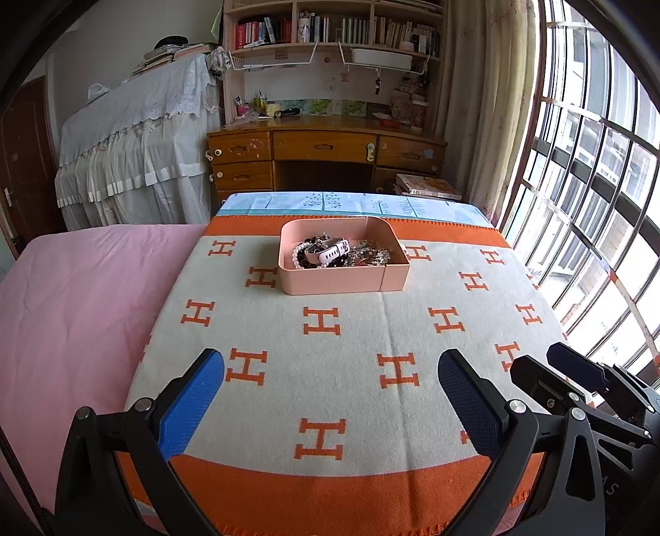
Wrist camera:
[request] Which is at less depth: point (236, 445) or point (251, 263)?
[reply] Point (236, 445).
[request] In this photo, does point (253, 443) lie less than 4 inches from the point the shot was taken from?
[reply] No.
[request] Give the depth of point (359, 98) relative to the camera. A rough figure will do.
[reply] 51 inches.
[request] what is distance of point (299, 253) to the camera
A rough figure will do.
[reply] 15 inches.
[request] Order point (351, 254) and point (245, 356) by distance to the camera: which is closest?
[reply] Point (245, 356).
